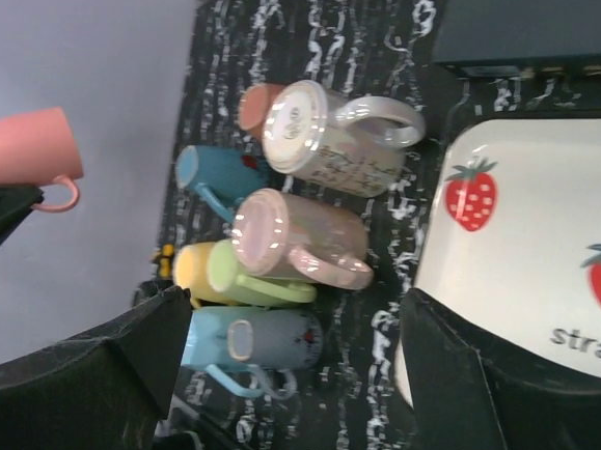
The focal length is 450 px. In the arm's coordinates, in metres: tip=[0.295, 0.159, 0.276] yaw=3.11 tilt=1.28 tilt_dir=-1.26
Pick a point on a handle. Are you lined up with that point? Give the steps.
Handle: pixel (346, 275)
Spot straight below the gripper: (570, 327)
Error right in the picture ~ -0.159 m
Error up in the picture ~ 0.053 m
Picture right, in the arm's axes = (cos(yaw), sin(yaw)) = (cos(3.11), sin(3.11)) = (-1.000, 0.032)
Picture up, in the arm's axes = (-sin(yaw), cos(yaw)) = (-0.032, -1.000)
Move = error right * picture right + error up * picture up = -0.159 * (-1.000, 0.032) + 0.053 * (-0.032, -1.000) = (0.157, -0.058) m
Target = tip + move = (0.295, 0.159) + (0.157, -0.058) = (0.452, 0.101) m
Distance to move = sqrt(0.157**2 + (-0.058)**2) = 0.167 m
Lined up (within 0.02 m)? 0.167 >= 0.02, so no
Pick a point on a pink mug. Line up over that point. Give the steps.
Pink mug: pixel (19, 150)
Spot straight below the gripper: (570, 327)
Error right in the picture ~ -0.396 m
Error up in the picture ~ 0.190 m
Picture right, in the arm's axes = (cos(yaw), sin(yaw)) = (cos(3.11), sin(3.11)) = (-1.000, 0.032)
Picture up, in the arm's axes = (-sin(yaw), cos(yaw)) = (-0.032, -1.000)
Move = error right * picture right + error up * picture up = -0.396 * (-1.000, 0.032) + 0.190 * (-0.032, -1.000) = (0.390, -0.203) m
Target = tip + move = (0.295, 0.159) + (0.390, -0.203) = (0.685, -0.044) m
Distance to move = sqrt(0.390**2 + (-0.203)**2) = 0.440 m
Lined up to begin with (within 0.02 m)? 0.440 >= 0.02, so no
